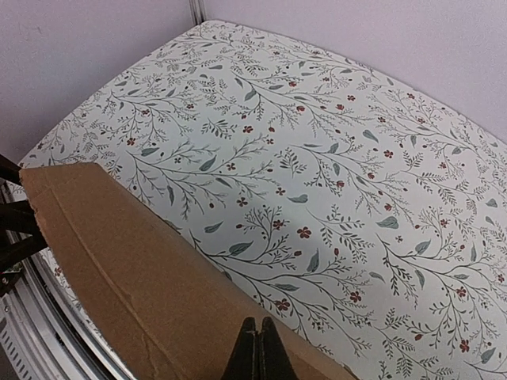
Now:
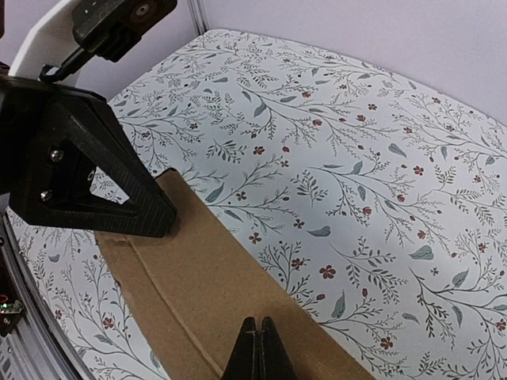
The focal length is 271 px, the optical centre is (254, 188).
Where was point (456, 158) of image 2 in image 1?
[424, 146]
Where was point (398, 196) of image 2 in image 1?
[369, 174]
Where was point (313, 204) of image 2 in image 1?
[293, 176]
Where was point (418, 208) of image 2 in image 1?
[386, 185]
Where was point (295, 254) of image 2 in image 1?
[277, 216]
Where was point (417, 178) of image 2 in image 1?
[386, 160]
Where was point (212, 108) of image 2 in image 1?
[207, 91]
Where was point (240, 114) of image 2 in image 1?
[232, 98]
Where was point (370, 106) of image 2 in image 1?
[349, 97]
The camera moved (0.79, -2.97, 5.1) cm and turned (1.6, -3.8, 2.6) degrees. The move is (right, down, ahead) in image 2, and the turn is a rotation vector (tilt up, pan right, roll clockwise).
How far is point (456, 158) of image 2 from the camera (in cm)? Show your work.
Match in image 1: (424, 146)
Lens distortion: too large to triangulate
Depth by eye ≈ 33.8 cm
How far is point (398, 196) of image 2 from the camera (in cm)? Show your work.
Match in image 1: (369, 174)
Lens distortion: too large to triangulate
Depth by eye ≈ 32.0 cm
